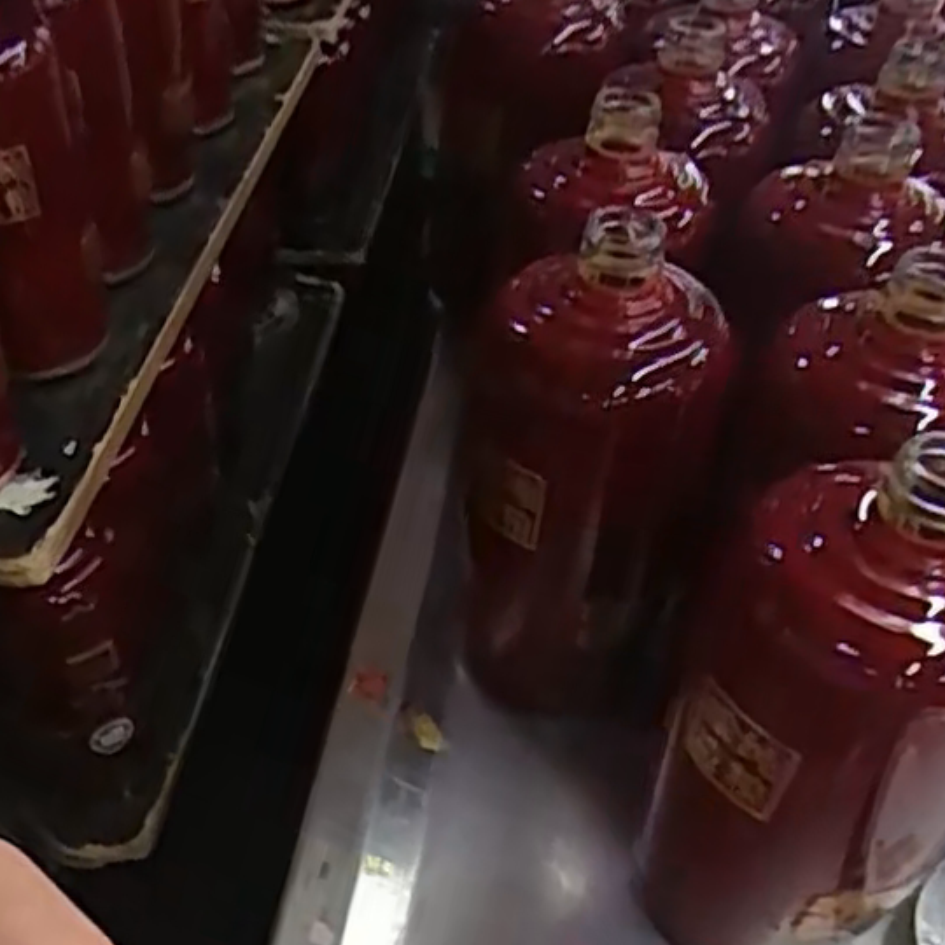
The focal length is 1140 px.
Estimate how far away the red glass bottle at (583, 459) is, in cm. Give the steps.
Edges: (641, 208), (514, 706)
Real size ≈ 18.1 cm
Size in the image = √((641 − 514)² + (706 − 208)²) = 514 px
Depth = focal length × real size / size in the image = 1140 × 18.1 / 514 = 40.1 cm
